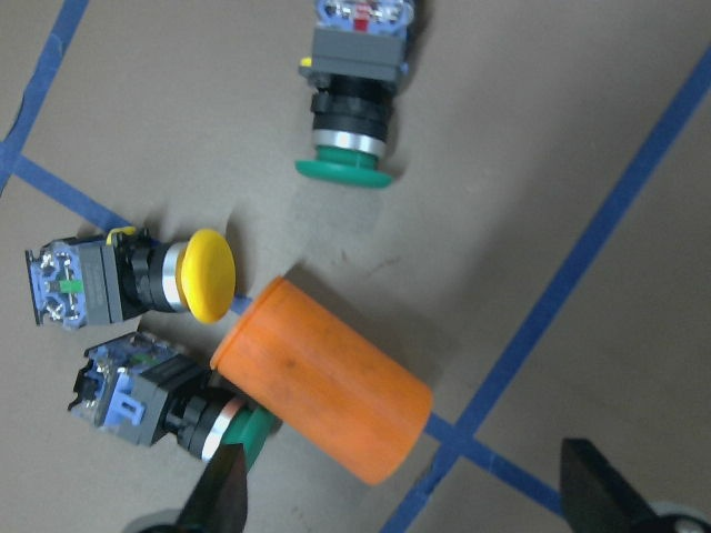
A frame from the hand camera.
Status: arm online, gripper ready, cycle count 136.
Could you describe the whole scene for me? Three push-button switches, two with green caps and one with a yellow cap, lie on a plain greyish-brown surface beside an orange cylinder. Lines of blue tape cross the surface. Dark gripper fingers poke in at the bottom edge of the view.
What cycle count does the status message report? 136 cycles
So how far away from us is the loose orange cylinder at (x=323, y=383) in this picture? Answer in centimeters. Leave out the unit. 19.2
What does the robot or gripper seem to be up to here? It seems to be positioned above some loose objects, perhaps about to pick one up, though nothing is clearly being gripped yet.
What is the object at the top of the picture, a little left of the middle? It's a push-button switch with a green mushroom-shaped cap.
